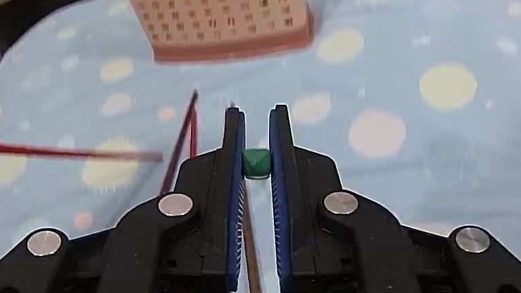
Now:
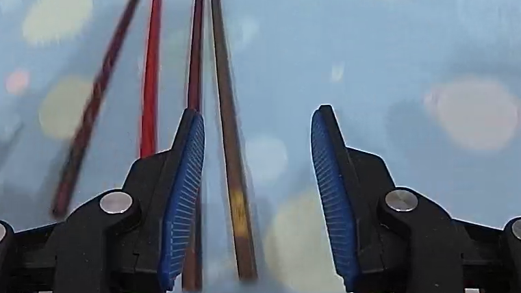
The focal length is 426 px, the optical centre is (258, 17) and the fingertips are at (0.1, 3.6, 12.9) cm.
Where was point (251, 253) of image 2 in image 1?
out of view
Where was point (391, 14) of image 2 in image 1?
[373, 171]
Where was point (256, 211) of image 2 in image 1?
out of view
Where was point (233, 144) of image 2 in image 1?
[253, 270]
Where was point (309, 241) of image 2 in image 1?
out of view
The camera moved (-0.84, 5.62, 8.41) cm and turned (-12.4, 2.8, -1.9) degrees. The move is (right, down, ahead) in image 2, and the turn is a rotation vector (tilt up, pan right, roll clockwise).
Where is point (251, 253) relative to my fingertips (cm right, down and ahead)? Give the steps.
Same point in image 1: out of view, so can't triangulate
Depth ~ 16.1 cm
Right of the camera ~ -0.3 cm
Down from the camera ~ 10.0 cm
From the fingertips = (right, down, depth) - fingertips = (-0.3, 10.0, 16.1) - (0.1, 3.6, 12.9) = (-0.4, 6.4, 3.2) cm
Between the fingers? no
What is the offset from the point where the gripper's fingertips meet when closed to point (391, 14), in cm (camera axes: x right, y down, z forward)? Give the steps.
Same point in image 1: (373, 171)
Lens distortion: too large to triangulate
Depth ~ 23.8 cm
Right of the camera ~ 7.7 cm
Down from the camera ~ -0.2 cm
From the fingertips = (right, down, depth) - fingertips = (7.7, -0.2, 23.8) - (0.1, 3.6, 12.9) = (7.6, -3.8, 10.9) cm
Between the fingers? no
